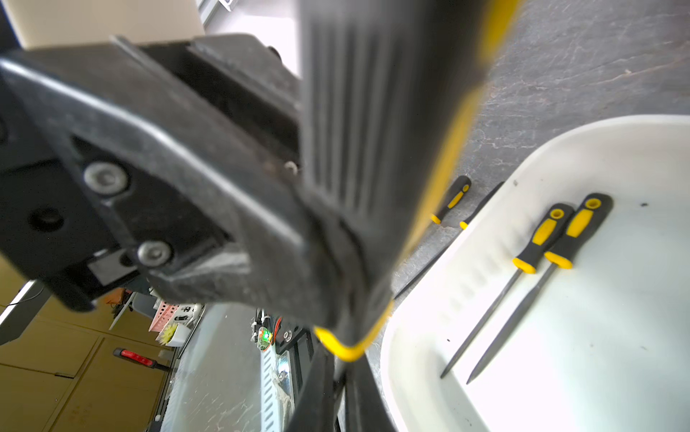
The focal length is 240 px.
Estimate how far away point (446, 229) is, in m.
0.288
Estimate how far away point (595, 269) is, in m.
0.177
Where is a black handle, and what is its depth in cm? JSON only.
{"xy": [461, 185], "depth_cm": 28.4}
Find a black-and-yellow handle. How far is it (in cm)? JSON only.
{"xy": [550, 230], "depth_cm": 19.6}
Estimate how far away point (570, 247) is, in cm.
18.4
